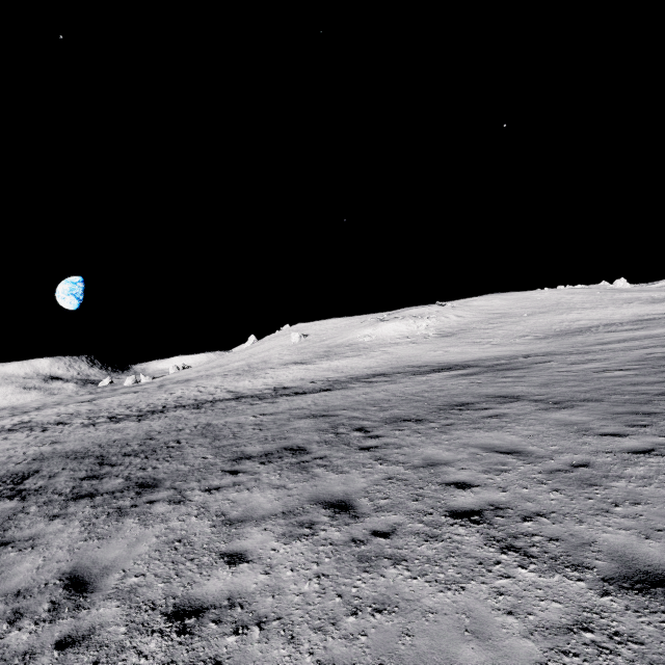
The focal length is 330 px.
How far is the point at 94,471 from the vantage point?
11.5 meters

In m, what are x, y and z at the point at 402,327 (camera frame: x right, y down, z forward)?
(10.77, -0.72, 51.06)

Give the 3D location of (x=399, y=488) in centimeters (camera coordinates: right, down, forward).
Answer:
(131, 306, 652)

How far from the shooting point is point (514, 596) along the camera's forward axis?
3.57m

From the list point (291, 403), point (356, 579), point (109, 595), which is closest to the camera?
point (356, 579)

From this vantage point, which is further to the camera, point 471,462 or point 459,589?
point 471,462

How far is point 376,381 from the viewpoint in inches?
901

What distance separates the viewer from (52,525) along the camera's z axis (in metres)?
7.45

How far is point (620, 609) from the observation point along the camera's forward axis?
322cm

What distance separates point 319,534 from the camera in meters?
5.37

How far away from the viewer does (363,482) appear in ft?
23.2

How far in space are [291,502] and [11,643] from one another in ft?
13.4

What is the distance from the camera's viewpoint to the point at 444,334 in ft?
148

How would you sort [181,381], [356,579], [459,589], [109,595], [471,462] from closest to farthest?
[459,589], [356,579], [109,595], [471,462], [181,381]

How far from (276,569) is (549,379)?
1423 centimetres

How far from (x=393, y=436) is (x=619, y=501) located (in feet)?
18.2

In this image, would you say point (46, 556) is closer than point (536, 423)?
Yes

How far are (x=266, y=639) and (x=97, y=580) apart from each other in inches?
131

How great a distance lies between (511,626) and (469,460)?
4.27m

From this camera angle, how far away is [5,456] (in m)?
17.0

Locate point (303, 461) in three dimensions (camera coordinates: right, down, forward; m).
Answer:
(-0.77, 3.49, 8.97)

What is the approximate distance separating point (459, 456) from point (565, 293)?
70511mm

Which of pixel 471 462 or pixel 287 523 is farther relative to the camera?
pixel 471 462
